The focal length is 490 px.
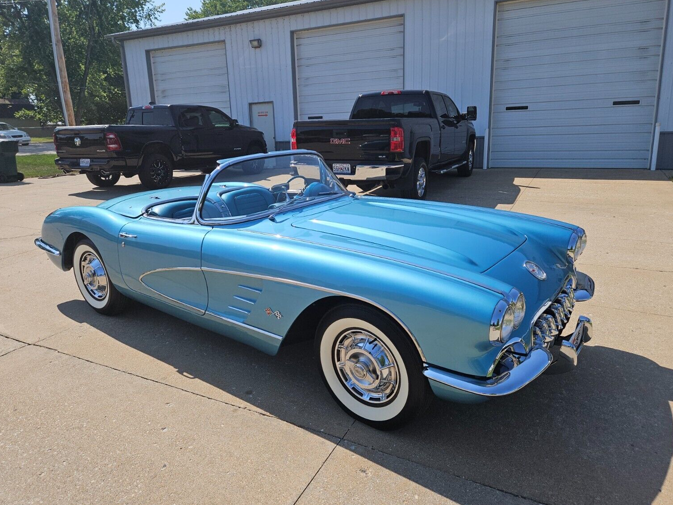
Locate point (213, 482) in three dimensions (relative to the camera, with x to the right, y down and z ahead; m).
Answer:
(-0.56, 1.04, 2.24)

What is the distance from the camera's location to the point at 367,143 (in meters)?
7.60

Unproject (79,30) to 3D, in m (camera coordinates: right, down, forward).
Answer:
(-18.93, -16.34, 36.22)

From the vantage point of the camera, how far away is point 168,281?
3.31 m

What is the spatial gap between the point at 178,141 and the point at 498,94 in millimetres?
8201

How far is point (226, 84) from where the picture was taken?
654 inches

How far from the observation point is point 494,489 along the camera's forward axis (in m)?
2.12

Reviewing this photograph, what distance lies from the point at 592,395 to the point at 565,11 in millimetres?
11984

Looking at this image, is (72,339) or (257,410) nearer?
(257,410)

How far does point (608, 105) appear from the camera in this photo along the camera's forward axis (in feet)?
39.3

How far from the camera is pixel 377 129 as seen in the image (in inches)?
295

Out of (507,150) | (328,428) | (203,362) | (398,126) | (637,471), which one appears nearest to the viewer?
(637,471)

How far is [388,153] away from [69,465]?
6.08 meters

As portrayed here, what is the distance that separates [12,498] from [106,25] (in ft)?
138

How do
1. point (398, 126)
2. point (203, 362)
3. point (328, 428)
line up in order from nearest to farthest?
point (328, 428), point (203, 362), point (398, 126)

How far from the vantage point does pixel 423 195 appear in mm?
8463

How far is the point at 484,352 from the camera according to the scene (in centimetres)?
209

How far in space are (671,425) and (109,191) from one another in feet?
36.7

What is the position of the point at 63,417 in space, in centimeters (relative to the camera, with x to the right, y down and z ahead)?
(-153, 92, 277)

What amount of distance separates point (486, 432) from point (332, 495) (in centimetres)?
89

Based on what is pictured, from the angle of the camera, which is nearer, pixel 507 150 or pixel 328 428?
pixel 328 428

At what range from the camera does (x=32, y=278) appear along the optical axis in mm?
5263

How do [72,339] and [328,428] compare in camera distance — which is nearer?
[328,428]
